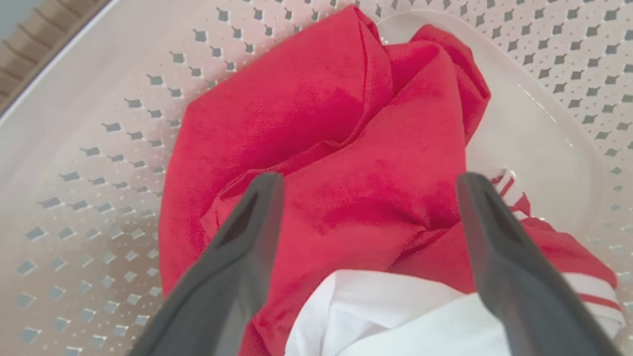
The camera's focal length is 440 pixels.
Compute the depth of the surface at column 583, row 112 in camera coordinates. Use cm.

about 19.6 cm

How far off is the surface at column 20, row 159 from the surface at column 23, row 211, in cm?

about 3.0 cm

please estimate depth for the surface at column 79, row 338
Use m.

about 0.230 m

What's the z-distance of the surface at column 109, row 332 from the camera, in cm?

about 24.4 cm

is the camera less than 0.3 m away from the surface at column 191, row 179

yes

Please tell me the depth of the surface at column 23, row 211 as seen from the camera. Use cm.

about 20.3 cm

